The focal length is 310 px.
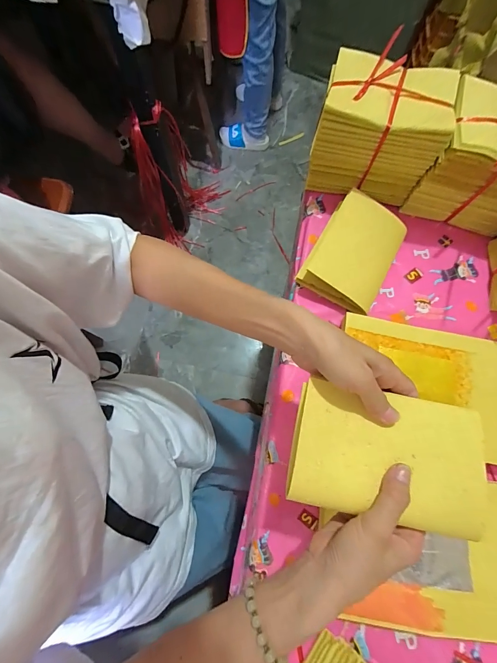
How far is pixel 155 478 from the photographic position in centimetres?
44.8

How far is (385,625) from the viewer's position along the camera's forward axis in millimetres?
335

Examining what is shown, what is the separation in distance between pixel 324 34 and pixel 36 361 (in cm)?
186.6

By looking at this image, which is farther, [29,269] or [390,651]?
[390,651]

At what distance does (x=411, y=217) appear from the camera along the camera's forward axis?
0.50 m

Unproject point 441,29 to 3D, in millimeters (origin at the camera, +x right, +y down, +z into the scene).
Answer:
(746, -1168, 1186)

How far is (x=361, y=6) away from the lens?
127.9cm

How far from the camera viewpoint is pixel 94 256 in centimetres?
27.8

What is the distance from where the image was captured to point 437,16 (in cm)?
117.1

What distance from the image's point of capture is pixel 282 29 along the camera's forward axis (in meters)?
1.09

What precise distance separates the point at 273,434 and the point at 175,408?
20.0 cm

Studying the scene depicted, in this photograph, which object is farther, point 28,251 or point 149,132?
point 149,132

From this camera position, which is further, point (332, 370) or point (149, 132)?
point (149, 132)

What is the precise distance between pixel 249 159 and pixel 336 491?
1487mm

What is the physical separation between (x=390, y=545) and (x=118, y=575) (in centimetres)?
36.8

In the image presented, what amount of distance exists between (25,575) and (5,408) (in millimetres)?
116

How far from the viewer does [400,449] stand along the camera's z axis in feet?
0.90

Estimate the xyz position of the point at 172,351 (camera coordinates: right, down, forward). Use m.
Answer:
(-0.296, 0.077, 1.200)

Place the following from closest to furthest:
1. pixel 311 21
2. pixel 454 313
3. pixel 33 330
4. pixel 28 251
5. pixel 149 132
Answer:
pixel 28 251, pixel 33 330, pixel 454 313, pixel 149 132, pixel 311 21

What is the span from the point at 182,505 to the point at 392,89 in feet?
2.20

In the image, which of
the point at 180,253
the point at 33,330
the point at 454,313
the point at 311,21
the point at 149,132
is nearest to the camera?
the point at 33,330

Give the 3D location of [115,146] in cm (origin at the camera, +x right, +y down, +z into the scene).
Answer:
(-44.9, -62.2, 103.3)

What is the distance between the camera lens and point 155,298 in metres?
0.34
